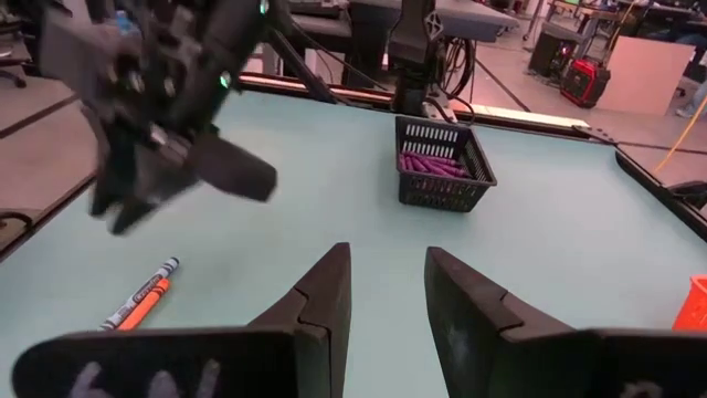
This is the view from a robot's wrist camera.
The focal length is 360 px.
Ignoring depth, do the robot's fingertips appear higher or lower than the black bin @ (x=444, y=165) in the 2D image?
lower

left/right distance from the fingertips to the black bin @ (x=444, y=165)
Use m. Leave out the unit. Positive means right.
+0.107

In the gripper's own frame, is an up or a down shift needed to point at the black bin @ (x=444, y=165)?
down

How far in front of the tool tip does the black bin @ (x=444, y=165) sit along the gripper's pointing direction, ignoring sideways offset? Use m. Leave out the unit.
0.384

